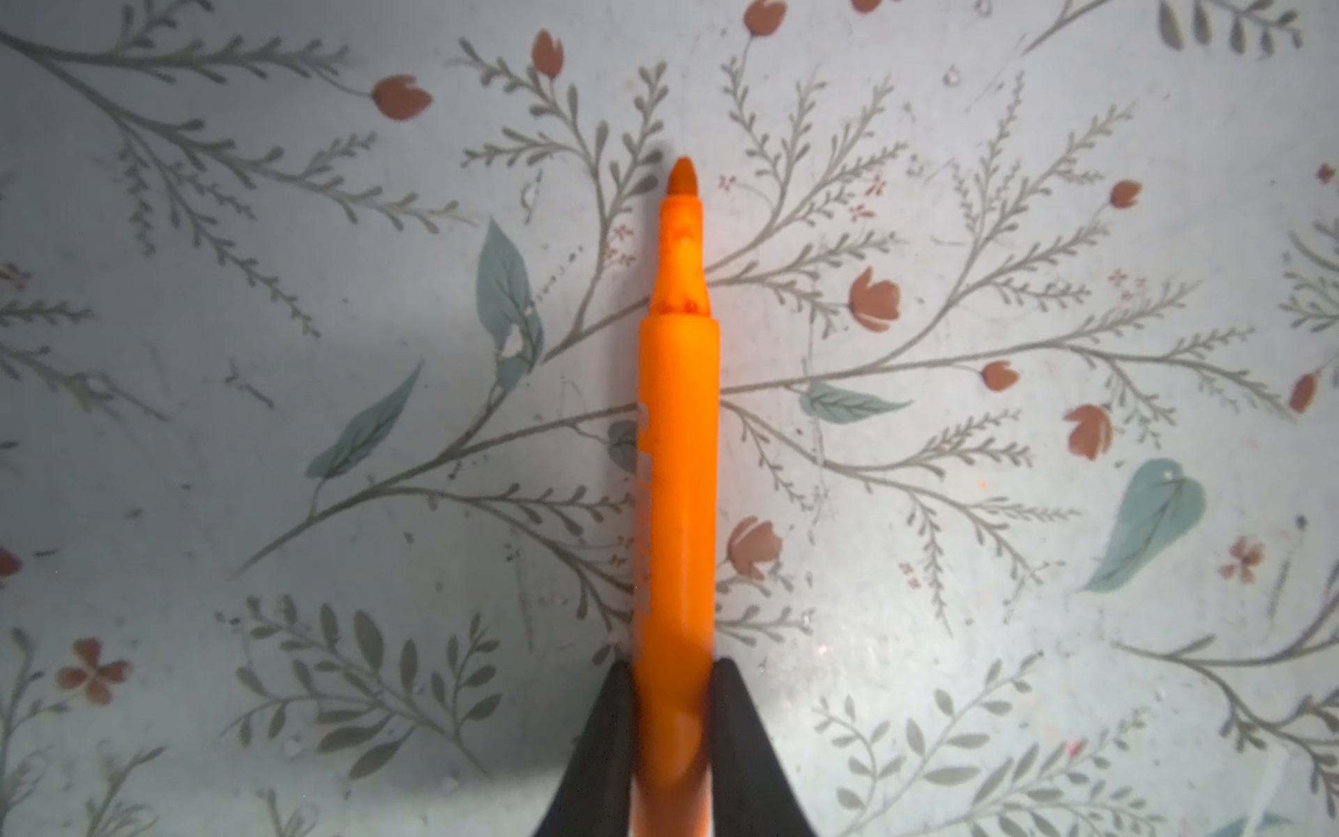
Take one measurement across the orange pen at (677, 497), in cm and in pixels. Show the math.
Real size: about 1.4 cm
Endpoints: (636, 496), (715, 498)
Size in the image = sqrt((715 - 636)^2 + (498 - 496)^2) = 79 px
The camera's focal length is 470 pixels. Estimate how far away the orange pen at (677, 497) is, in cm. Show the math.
Distance = focal length * real size / size in the image = 470 * 1.4 / 79 = 8.3 cm
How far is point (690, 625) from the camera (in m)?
0.085
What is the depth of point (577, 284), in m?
0.091
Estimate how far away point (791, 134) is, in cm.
9.2
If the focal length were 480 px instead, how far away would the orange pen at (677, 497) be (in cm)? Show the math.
Distance = focal length * real size / size in the image = 480 * 1.4 / 79 = 8.5 cm
